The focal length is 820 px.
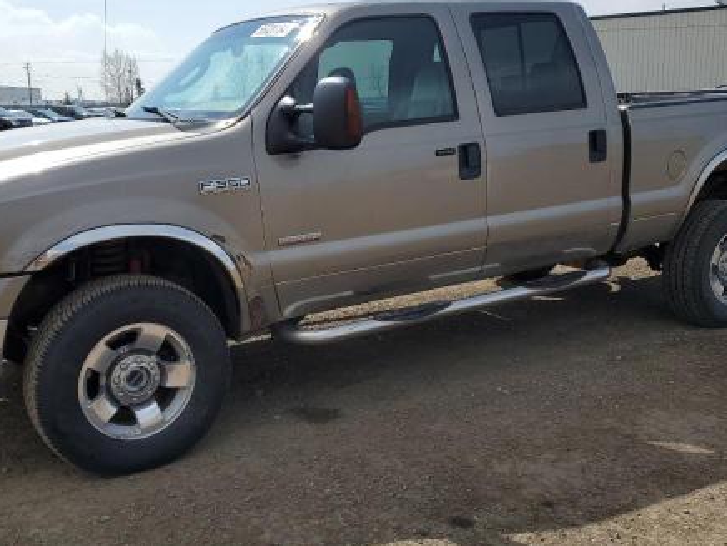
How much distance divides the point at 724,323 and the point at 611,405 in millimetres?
1753

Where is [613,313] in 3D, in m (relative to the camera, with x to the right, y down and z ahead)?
(1.81, 0.29, 6.13)

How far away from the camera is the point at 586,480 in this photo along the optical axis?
3.55m

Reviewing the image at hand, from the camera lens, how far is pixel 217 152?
366 cm

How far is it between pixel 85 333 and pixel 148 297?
31 centimetres

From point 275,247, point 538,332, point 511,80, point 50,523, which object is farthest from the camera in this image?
point 538,332

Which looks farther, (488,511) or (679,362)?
(679,362)

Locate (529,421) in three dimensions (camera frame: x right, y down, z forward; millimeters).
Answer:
(822, 737, 4169)

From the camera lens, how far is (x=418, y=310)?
4360 millimetres

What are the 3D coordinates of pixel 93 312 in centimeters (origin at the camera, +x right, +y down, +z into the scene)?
(-112, 16, 338)

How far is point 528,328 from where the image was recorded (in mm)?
5787

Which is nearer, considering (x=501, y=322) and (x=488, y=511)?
(x=488, y=511)

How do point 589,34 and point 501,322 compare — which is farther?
point 501,322

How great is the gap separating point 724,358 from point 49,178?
3.99m

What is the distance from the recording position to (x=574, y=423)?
4139mm

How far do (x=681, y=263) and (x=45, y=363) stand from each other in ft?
13.3

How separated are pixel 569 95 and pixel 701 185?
3.99ft

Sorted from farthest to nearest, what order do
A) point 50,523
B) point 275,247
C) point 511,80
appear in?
point 511,80
point 275,247
point 50,523

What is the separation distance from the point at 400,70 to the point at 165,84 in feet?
4.48

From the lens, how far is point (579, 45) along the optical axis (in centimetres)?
496

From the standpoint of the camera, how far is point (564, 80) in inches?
192

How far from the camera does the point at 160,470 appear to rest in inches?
143

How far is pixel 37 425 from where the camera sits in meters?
3.36
